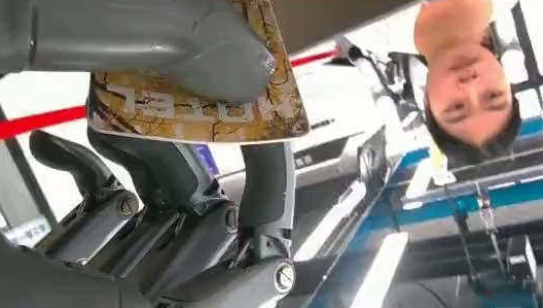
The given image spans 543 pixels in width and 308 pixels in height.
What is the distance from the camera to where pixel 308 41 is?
0.34 metres

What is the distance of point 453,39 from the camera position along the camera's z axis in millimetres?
883

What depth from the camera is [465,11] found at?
2.855 feet

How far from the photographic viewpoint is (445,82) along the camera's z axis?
85.2 centimetres

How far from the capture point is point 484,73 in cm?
82.8

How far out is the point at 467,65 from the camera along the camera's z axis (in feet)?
2.75

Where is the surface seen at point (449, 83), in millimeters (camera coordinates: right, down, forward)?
(331, -129, 846)

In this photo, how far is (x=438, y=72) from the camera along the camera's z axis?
86.8 cm

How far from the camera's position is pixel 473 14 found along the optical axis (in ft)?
2.86

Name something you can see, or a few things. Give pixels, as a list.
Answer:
- card (218,122)
